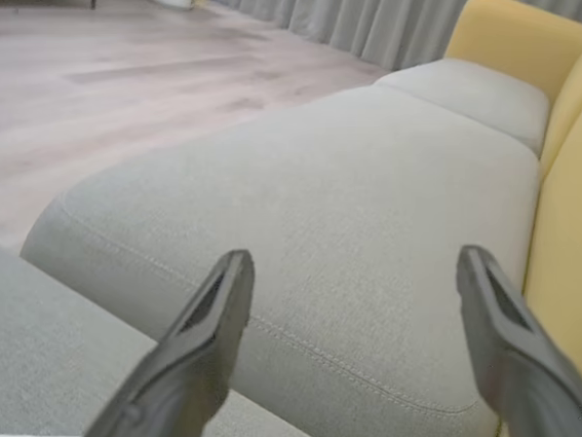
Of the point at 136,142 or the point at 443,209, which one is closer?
the point at 443,209

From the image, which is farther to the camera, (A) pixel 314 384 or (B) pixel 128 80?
(B) pixel 128 80

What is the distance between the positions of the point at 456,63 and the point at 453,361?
206.0cm

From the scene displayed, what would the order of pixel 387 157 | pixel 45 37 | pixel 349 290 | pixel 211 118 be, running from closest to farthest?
pixel 349 290 < pixel 387 157 < pixel 211 118 < pixel 45 37

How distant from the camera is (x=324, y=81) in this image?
2760 millimetres

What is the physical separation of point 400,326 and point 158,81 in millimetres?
1780

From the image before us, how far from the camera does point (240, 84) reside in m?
2.290

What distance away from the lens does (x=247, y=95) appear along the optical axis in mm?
2209

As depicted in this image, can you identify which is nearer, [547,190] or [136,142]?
[547,190]

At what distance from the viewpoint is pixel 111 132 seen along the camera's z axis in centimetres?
156.2

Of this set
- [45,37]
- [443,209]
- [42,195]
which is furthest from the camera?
[45,37]

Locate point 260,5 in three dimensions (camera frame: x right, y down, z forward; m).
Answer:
(-0.223, -1.590, 3.851)

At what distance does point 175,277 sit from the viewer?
532mm

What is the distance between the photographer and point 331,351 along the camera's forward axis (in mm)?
481

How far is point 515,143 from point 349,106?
1.587ft

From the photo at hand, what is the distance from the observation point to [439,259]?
2.066 feet

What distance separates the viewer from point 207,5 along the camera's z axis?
3.795 metres

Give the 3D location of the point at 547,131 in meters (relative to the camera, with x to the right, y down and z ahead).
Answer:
(0.873, -0.298, 1.641)

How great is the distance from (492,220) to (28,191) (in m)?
0.989

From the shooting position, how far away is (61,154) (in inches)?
53.81

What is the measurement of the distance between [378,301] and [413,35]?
3267mm

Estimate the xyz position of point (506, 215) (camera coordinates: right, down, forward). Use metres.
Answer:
(0.375, -0.005, 0.846)

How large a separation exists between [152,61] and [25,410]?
214.9 centimetres
